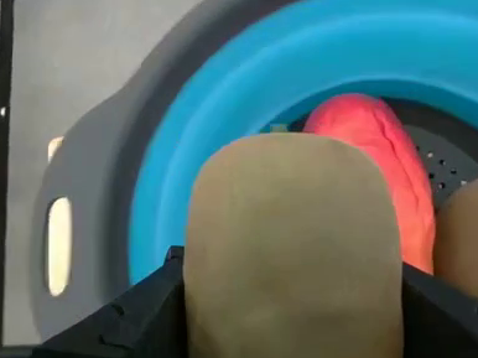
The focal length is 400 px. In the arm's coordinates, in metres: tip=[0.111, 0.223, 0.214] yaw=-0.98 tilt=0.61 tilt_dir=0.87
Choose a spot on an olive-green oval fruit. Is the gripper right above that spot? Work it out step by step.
Olive-green oval fruit: pixel (292, 271)
Spot straight below the gripper: (280, 264)
Error right in the image ≈ 0.006 m
Error up in the image ≈ -0.004 m
Image right, in the arm's axes = (cos(yaw), sin(yaw)) = (cos(-0.98), sin(-0.98)) = (0.557, -0.830)
Image up, in the arm's axes = (-sin(yaw), cos(yaw)) = (0.830, 0.557)
Move = error right × image right + error up × image up = 0.006 × (0.557, -0.830) + (-0.004) × (0.830, 0.557) = (0.000, -0.007) m
Target = tip + move = (0.111, 0.223) + (0.000, -0.007) = (0.111, 0.216) m
Distance to move = √(0.000² + (-0.007)²) = 0.007 m
Lined up (within 0.02 m)? 0.007 < 0.02, so yes
